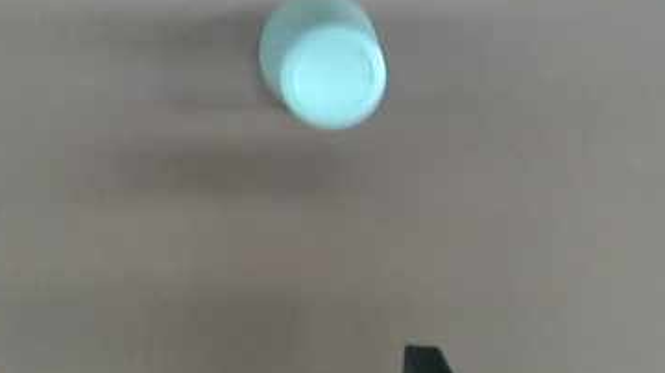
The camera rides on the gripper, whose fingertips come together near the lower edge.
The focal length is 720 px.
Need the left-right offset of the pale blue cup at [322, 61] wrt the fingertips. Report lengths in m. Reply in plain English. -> For the pale blue cup at [322, 61]: 0.052 m to the right.
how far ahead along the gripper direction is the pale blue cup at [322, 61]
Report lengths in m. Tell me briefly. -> 0.219 m more.
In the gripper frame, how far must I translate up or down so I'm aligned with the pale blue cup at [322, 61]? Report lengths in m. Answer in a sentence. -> Shift 0.056 m up to line up.
